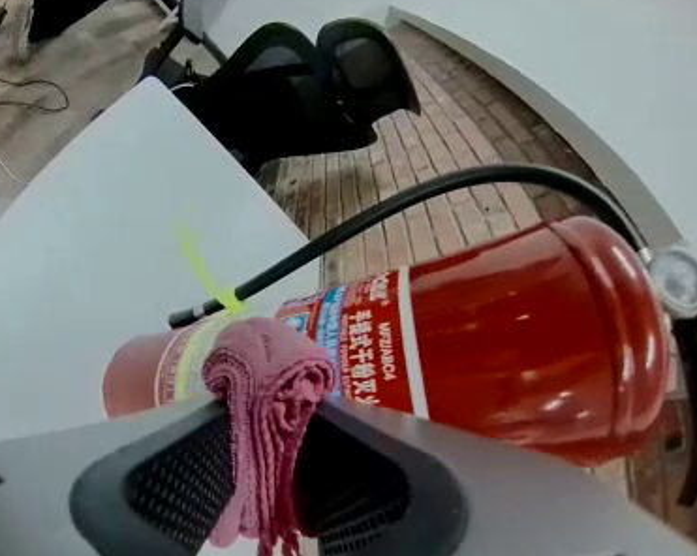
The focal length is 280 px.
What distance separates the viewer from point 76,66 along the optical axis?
2.437 feet

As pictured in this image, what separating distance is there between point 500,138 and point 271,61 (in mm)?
640

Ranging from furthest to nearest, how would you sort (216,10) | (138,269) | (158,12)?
(216,10), (158,12), (138,269)

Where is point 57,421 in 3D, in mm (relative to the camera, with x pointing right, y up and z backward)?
(-259, -146, -163)

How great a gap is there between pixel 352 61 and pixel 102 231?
593 millimetres

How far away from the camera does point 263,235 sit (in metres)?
0.57

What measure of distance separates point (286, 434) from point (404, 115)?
1.15m

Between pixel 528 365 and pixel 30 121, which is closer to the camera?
pixel 528 365

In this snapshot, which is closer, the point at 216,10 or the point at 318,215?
the point at 318,215

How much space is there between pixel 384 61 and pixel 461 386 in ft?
2.11

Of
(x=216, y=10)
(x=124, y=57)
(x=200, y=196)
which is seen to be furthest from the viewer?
(x=216, y=10)

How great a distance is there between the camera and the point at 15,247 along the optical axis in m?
0.16

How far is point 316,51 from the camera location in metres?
0.49

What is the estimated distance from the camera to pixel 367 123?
69.4cm

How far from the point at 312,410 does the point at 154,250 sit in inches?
13.24

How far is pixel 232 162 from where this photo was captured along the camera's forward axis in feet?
1.72

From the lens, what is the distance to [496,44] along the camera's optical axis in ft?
2.39

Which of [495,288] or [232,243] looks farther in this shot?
[232,243]

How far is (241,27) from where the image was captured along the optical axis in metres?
1.73

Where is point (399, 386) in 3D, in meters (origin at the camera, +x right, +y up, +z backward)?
(0.023, -0.047, -0.124)

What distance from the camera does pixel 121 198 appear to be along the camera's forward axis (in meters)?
0.28

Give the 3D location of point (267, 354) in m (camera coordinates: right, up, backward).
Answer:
(-0.028, -0.027, -0.097)

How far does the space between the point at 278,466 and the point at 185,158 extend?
0.48 metres
